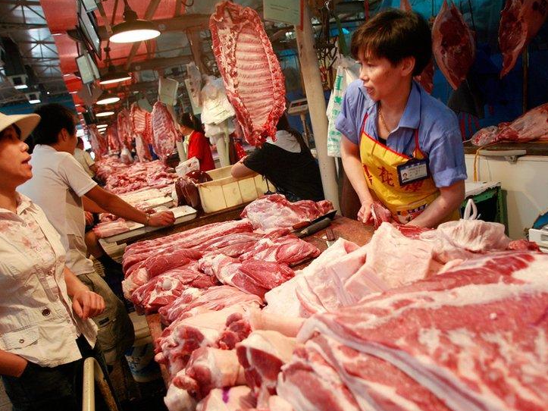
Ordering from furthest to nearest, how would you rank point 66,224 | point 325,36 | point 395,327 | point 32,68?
1. point 32,68
2. point 325,36
3. point 66,224
4. point 395,327

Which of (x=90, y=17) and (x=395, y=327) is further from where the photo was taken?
(x=90, y=17)

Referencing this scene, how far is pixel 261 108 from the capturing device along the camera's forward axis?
3.75 metres

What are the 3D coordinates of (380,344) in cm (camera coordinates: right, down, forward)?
(27, 35, 103)

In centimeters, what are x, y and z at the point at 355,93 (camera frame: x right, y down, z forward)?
(61, -84, 305)

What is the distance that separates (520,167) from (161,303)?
388 cm

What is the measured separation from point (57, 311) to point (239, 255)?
122 centimetres

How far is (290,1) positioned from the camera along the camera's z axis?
349 centimetres

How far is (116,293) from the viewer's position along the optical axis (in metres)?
5.82

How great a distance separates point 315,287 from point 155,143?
961 cm

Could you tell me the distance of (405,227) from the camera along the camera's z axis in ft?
6.64

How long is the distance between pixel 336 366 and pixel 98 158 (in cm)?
2500

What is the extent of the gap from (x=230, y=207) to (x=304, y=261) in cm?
219

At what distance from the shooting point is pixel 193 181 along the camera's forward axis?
4.90 metres

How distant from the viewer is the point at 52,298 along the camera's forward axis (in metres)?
2.41

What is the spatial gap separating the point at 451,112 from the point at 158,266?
2.32 m

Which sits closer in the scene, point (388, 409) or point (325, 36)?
point (388, 409)

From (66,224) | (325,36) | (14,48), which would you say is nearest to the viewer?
(66,224)

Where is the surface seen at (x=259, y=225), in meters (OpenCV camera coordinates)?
(-0.12, 0.18, 3.57)

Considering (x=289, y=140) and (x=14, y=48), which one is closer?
(x=289, y=140)

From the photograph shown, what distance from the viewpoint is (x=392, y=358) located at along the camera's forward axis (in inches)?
39.2

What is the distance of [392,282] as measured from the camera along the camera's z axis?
1.59m

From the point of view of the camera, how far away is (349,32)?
965 cm
